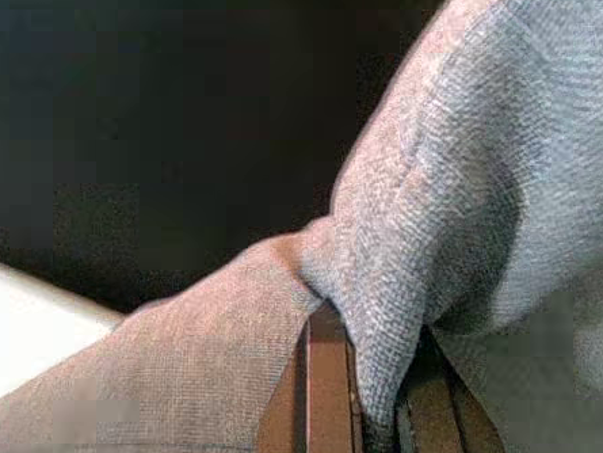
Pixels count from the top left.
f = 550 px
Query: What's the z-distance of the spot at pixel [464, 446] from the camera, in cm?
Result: 7.1 centimetres
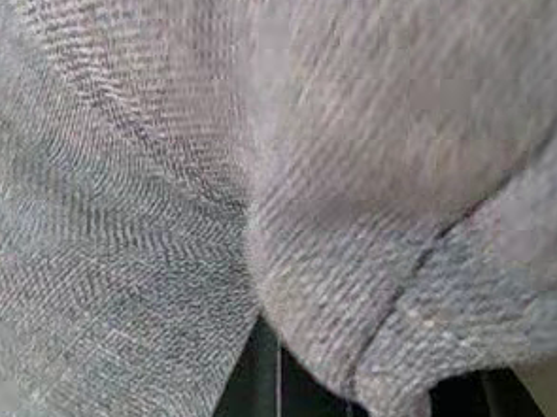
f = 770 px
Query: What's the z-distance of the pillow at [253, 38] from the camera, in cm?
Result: 6.4 centimetres
